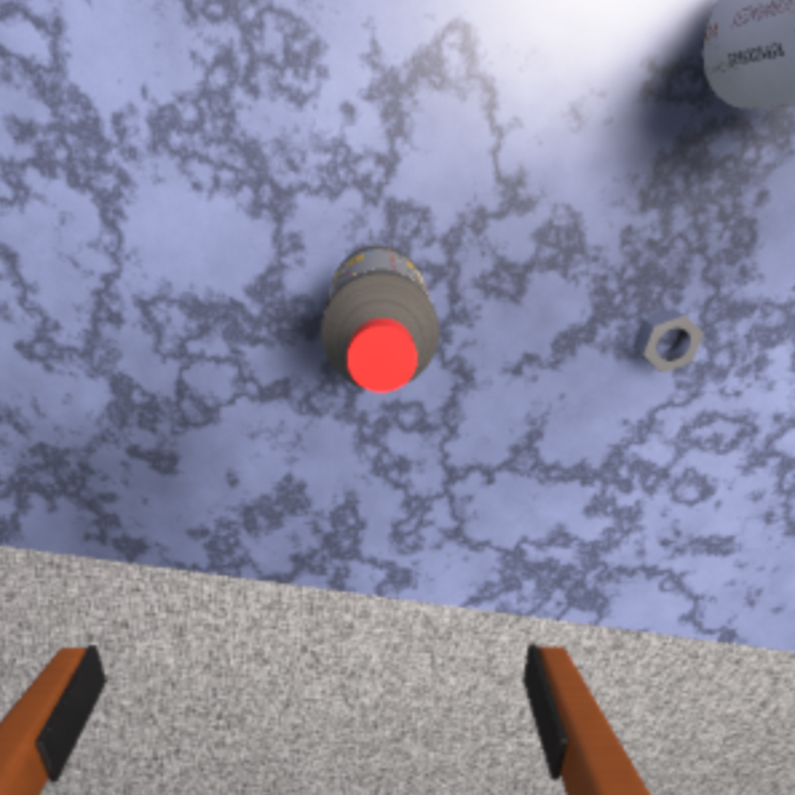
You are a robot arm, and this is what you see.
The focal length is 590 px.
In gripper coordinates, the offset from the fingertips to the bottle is 0.018 meters right, 0.033 meters up and 0.171 meters forward.
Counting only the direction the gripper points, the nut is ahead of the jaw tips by 0.272 meters.
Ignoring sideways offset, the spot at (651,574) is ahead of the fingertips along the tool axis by 0.283 meters.
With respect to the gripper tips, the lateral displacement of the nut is 0.209 meters right.
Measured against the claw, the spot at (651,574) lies right.
